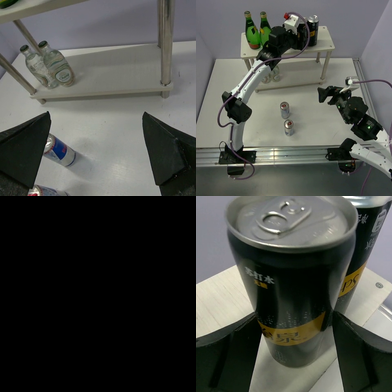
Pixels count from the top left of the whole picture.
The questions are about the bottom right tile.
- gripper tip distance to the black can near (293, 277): 4 in
